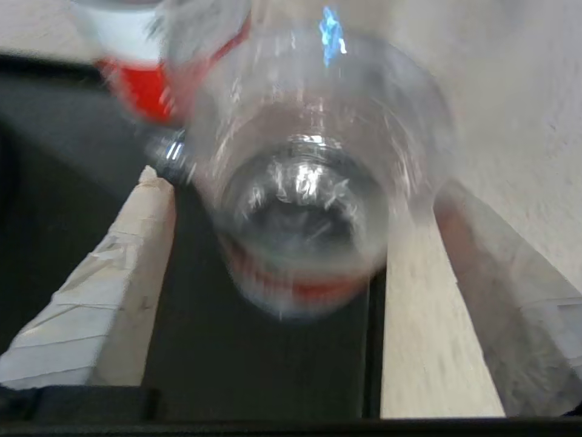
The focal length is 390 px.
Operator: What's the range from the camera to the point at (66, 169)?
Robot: 200 mm
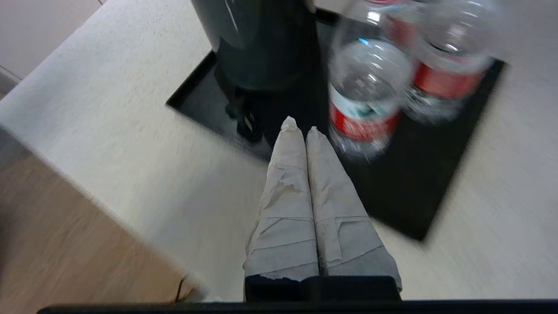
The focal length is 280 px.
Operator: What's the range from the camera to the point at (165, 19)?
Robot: 430 mm
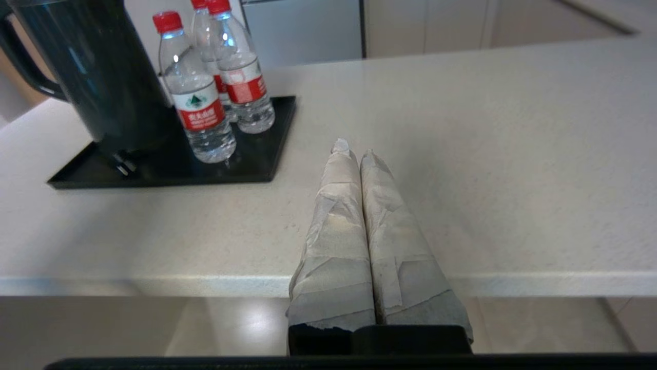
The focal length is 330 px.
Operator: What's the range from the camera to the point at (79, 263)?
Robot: 360 mm
